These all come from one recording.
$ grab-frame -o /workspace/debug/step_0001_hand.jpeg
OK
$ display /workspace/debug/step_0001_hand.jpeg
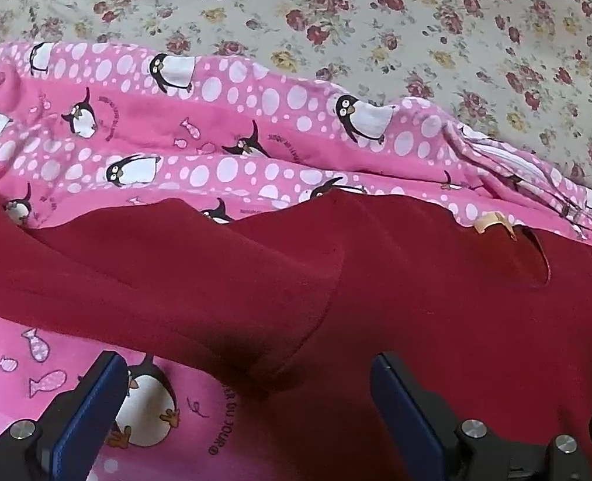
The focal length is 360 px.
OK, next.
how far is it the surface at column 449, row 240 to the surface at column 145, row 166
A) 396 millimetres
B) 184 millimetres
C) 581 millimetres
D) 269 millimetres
D
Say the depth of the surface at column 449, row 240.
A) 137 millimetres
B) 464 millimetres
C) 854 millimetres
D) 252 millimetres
D
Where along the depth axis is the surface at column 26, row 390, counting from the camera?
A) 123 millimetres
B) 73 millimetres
A
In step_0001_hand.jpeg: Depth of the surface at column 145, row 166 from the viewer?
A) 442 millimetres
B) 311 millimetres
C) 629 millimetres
B
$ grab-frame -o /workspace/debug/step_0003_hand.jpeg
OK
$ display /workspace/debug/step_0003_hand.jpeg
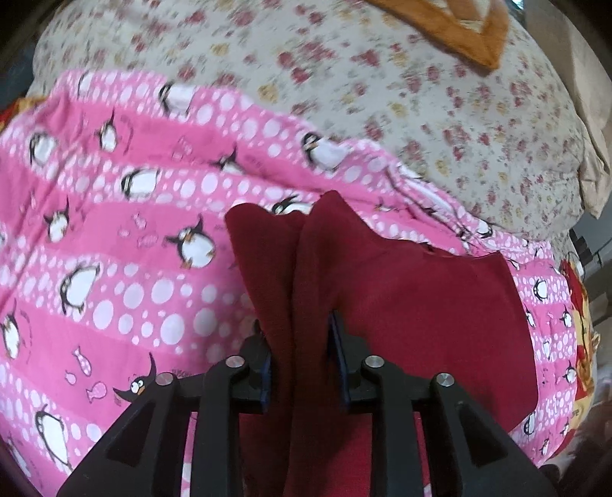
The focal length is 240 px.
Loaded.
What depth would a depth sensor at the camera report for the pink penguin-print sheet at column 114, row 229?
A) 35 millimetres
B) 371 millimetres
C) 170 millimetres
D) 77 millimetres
C
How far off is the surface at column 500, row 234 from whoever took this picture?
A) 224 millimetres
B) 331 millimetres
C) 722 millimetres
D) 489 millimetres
B
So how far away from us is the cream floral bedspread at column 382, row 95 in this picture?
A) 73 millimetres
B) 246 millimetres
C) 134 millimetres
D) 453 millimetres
B
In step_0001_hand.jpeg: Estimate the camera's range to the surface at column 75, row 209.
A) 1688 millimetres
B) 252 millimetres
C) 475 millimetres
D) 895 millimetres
B
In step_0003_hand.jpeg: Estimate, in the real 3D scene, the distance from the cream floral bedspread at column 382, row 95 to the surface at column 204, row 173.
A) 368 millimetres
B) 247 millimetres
B
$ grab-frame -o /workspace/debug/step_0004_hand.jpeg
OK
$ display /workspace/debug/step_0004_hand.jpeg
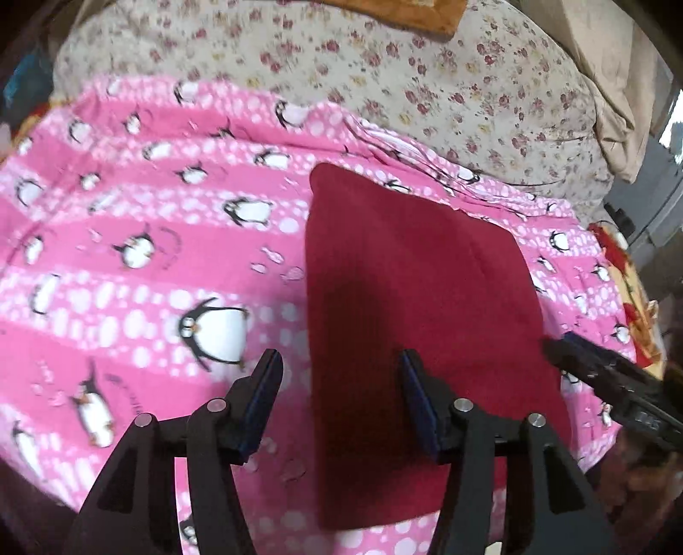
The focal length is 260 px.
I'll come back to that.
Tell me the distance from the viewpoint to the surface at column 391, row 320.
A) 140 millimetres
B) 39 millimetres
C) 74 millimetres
A
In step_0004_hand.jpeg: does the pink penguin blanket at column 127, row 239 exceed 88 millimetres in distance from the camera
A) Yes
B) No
A
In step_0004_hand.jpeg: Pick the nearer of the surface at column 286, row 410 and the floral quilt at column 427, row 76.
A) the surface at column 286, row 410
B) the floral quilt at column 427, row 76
A
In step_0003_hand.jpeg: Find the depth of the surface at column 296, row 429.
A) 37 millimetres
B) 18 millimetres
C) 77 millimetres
C
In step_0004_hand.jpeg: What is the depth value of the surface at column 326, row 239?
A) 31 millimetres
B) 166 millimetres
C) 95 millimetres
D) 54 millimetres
B
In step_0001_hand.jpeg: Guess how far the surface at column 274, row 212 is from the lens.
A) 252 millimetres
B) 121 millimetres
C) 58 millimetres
A
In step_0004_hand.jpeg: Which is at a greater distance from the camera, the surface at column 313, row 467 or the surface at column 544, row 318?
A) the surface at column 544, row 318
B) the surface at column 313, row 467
A
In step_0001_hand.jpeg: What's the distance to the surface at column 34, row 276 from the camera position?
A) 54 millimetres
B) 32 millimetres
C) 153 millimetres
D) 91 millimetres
C
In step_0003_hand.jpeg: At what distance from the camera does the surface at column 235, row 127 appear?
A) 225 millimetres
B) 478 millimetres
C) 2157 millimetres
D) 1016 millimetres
A
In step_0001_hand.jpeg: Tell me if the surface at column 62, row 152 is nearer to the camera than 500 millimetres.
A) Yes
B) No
A
